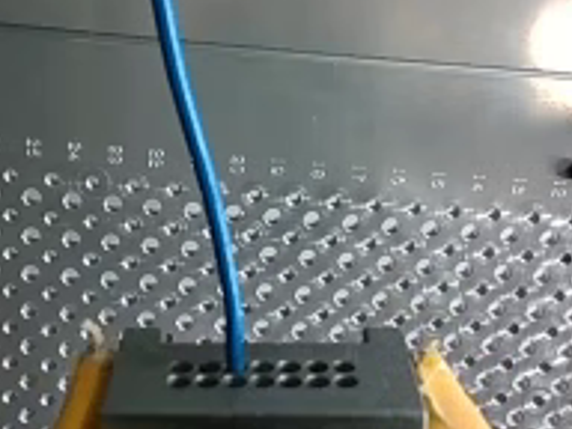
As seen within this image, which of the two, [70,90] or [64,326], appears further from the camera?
[64,326]

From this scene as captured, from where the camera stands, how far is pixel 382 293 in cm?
46.2

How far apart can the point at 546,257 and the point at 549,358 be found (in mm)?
56

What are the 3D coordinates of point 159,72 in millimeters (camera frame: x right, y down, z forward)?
(-60, -67, 426)

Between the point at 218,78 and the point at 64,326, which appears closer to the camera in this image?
the point at 218,78

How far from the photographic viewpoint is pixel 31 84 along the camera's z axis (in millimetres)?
425

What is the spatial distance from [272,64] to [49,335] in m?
0.18

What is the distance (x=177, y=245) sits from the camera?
44.9cm

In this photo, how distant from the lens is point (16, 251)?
448 mm

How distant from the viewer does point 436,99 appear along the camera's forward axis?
437 mm

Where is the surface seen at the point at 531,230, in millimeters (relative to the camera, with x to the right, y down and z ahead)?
(123, 8, 456)

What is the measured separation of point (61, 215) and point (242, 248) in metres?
0.09

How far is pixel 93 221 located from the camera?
1.465 feet

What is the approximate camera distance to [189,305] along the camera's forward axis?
0.46 meters

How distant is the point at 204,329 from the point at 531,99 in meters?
0.20

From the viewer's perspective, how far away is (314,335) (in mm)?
465

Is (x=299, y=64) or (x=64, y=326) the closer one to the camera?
(x=299, y=64)

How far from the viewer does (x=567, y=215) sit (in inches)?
17.93

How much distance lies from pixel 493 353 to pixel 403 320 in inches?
2.00

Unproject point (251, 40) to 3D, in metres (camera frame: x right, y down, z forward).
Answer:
(-0.016, -0.082, 0.425)

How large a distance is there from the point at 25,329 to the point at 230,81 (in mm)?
166
